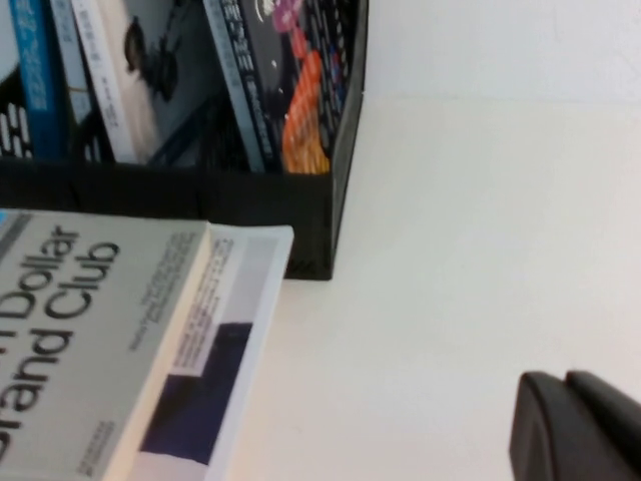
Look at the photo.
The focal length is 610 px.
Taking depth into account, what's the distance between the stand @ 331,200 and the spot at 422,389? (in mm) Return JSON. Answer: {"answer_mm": 124}
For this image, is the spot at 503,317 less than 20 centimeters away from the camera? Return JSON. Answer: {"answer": false}
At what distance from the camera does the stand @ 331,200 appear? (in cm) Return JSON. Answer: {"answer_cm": 36.8}
